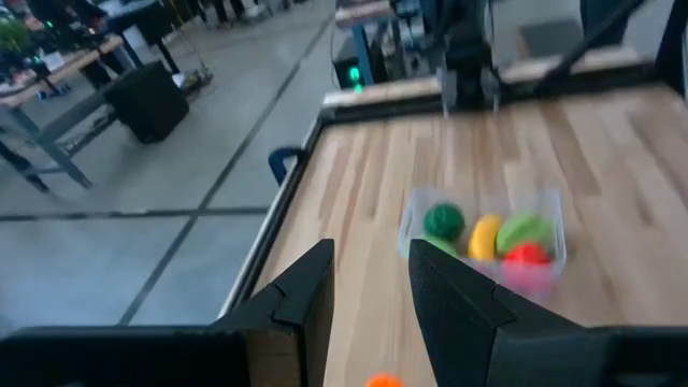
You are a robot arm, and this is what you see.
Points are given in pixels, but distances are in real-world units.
the point at (181, 213) distance from the point at (671, 272) - 8.0 feet.
the point at (148, 154) camera depth - 10.2 feet.
camera range to the point at (109, 129) - 12.5 feet.
the point at (181, 213) camera depth - 7.6 feet.
the point at (671, 272) vs the point at (457, 284) nearer camera - The point at (457, 284).
nearer the camera, the point at (135, 157) or the point at (172, 183) - The point at (172, 183).
